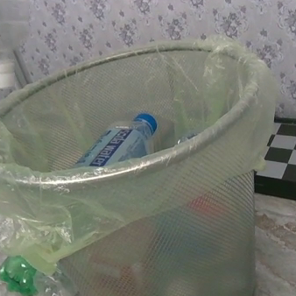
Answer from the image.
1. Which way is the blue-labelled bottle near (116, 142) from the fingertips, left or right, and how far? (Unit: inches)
2 in left
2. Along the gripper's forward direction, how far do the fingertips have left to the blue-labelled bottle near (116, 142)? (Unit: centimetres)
27 cm
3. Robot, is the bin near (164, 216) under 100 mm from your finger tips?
no
